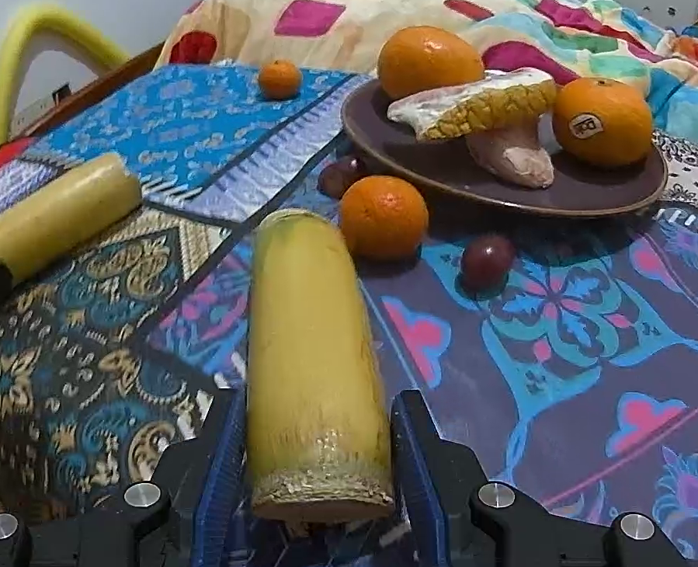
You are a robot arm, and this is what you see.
Q1. Which is farther from the spot the photo was taken from, the dark plum near (487, 264) or the point at (272, 486)?
A1. the dark plum near (487, 264)

Q2. Need depth of the point at (410, 109) from the camera. (Unit: centimeters) Round it. Don't use digits.
A2. twenty-two centimetres

Q3. Which of the loose orange near (384, 217) and the point at (49, 443) is at the greater distance from the camera?
A3. the loose orange near (384, 217)

